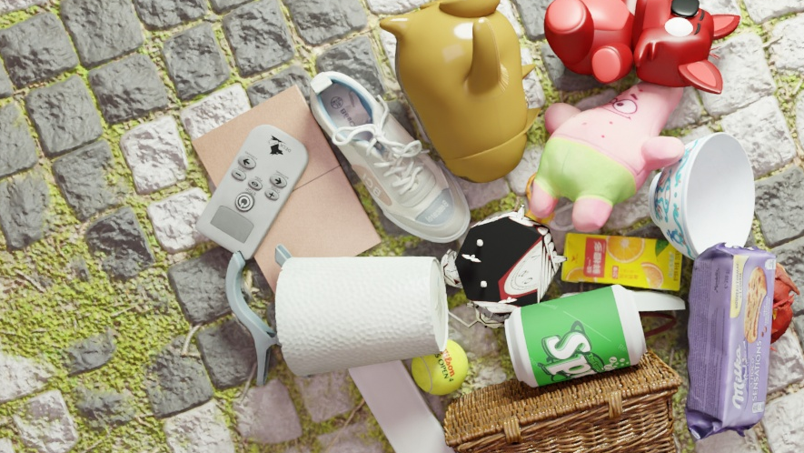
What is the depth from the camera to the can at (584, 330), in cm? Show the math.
Edges: (509, 354), (641, 323)
Real span parallel to the image plane ~ 14.7 cm
Span in the image = sqrt((641 - 509)**2 + (354 - 323)**2) = 136 px
Focal length ~ 830 px
Distance from the camera = focal length * real span / span in the image = 830 * 14.7 / 136 = 89.7 cm
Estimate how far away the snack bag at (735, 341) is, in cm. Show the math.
Edges: (723, 244), (710, 435)
Real span parallel to the image plane ~ 19.9 cm
Span in the image = sqrt((723 - 710)**2 + (435 - 244)**2) = 191 px
Distance from the camera = focal length * real span / span in the image = 830 * 19.9 / 191 = 86.5 cm
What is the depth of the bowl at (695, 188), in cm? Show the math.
Edges: (695, 139), (695, 259)
Real span parallel to the image plane ~ 13.2 cm
Span in the image = 259 - 139 = 120 px
Distance from the camera = focal length * real span / span in the image = 830 * 13.2 / 120 = 91.3 cm
